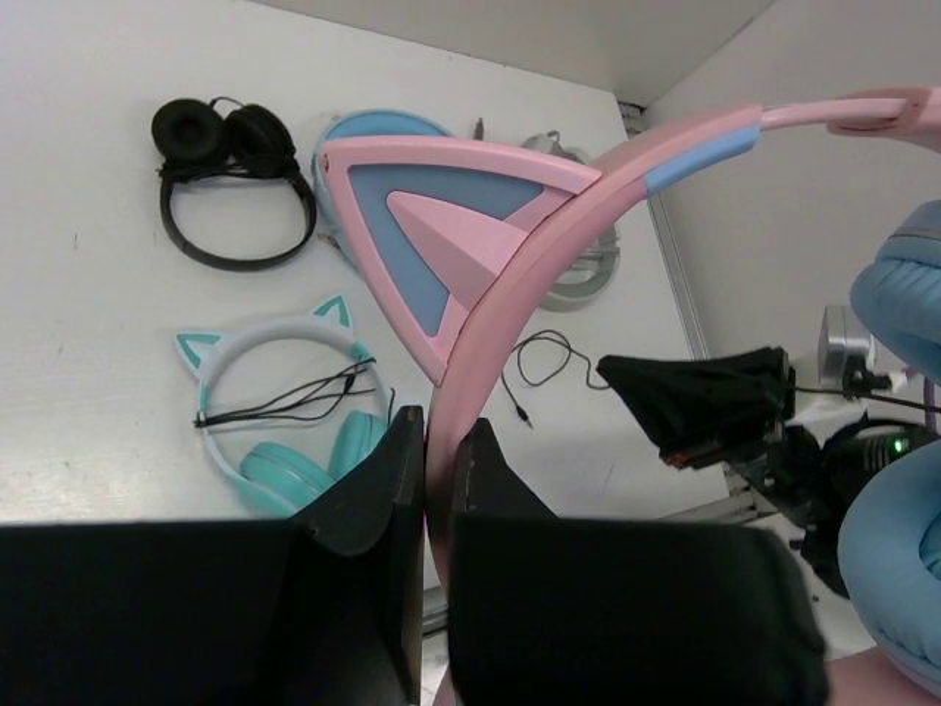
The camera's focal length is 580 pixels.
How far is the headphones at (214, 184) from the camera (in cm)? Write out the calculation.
Physical span ≈ 13.7 cm
Edge pixels: (161, 191), (300, 175)
Apparent span = √((300 - 161)² + (191 - 175)²) = 140 px
Depth = focal length × physical span / apparent span = 580 × 13.7 / 140 = 56.8 cm
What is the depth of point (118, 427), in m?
0.491
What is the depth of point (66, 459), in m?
0.466
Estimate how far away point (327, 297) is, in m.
0.622
